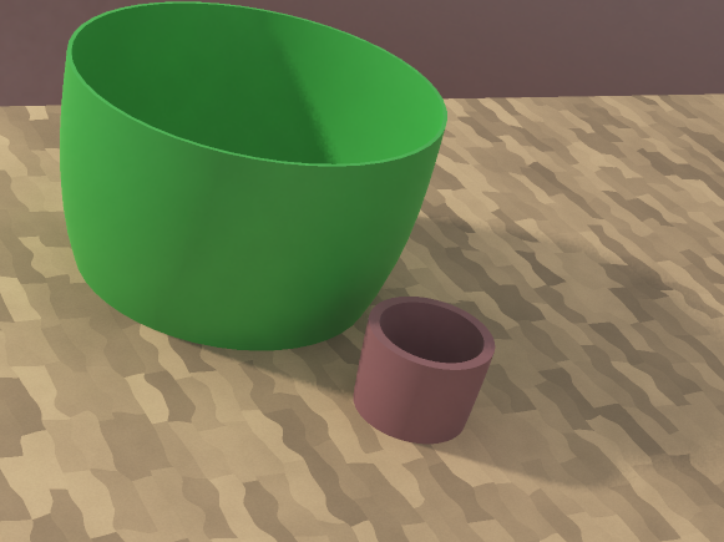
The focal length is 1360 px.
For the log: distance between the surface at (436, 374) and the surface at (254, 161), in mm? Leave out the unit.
102
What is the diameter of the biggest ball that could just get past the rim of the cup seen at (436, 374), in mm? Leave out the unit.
41
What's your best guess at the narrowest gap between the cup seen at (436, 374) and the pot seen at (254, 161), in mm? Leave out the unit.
16
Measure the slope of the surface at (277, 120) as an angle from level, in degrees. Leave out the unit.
82
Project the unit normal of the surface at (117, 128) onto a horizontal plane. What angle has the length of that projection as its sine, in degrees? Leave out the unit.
90
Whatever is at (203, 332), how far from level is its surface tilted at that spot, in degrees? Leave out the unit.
71
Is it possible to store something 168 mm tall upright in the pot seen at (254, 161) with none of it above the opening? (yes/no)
no
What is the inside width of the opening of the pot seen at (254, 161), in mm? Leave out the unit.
153
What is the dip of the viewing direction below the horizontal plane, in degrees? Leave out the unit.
29
